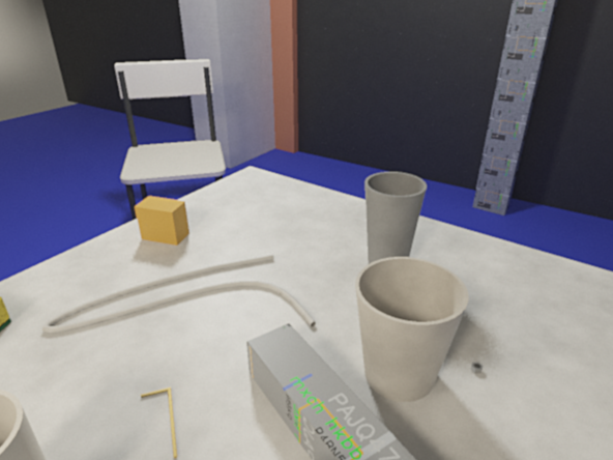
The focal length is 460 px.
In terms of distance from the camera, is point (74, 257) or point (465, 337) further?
point (74, 257)

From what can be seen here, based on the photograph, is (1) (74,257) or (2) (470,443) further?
(1) (74,257)

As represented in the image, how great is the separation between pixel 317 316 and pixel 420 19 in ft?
8.45

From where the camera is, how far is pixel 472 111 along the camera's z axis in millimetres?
2697

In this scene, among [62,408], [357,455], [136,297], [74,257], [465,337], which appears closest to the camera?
[357,455]

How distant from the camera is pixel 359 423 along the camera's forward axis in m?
0.34

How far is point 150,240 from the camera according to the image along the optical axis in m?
0.64

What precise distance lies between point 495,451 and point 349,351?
15.0cm

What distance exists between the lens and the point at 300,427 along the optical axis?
0.36m

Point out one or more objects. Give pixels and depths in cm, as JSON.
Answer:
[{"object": "cup", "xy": [403, 344], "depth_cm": 35.8}, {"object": "hex key", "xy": [171, 415], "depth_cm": 38.9}]

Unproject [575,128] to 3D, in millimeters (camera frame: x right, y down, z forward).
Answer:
(1429, -538, 2456)

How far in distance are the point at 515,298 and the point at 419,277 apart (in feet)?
0.57

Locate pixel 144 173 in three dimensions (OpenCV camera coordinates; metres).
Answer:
(-0.692, -0.241, 1.969)

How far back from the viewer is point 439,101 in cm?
277.3

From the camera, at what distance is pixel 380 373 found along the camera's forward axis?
0.39 m

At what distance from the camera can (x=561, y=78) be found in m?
2.39

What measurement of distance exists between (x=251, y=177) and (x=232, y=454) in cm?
54.0

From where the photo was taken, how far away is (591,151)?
2.46 m
